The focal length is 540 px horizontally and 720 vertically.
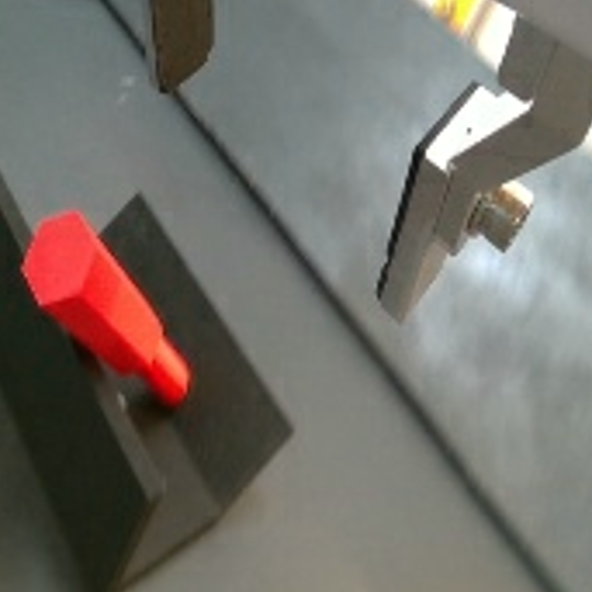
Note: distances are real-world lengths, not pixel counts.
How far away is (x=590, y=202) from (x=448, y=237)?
13.13 inches

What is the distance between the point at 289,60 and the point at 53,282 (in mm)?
348

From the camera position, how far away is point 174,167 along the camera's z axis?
384mm

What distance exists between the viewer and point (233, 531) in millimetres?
228

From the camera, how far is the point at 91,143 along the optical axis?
0.343 m

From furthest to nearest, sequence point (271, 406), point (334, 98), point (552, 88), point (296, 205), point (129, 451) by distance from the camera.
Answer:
1. point (334, 98)
2. point (296, 205)
3. point (271, 406)
4. point (129, 451)
5. point (552, 88)

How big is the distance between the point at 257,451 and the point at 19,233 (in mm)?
113

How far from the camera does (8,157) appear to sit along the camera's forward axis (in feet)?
0.945

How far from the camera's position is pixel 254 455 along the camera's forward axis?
22.5 centimetres

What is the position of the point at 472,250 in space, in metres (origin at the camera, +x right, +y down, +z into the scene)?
(0.122, -0.024, 0.390)

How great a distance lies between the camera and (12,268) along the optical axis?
18.8 cm

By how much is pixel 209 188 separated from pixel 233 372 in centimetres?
18.2

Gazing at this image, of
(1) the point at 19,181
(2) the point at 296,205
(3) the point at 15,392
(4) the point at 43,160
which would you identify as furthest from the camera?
(2) the point at 296,205

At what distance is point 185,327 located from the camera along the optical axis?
244mm

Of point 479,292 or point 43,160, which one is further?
point 479,292

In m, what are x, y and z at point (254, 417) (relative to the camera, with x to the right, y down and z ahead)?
(-0.018, 0.038, 0.229)

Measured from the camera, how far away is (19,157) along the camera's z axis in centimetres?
29.4

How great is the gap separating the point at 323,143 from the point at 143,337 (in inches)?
10.79

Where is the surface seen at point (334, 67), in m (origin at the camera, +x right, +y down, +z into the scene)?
(0.031, -0.142, 0.447)

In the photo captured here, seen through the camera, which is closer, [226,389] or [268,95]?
[226,389]

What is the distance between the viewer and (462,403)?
0.359 m

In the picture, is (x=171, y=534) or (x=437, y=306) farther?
(x=437, y=306)

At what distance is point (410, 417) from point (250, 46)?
267 millimetres
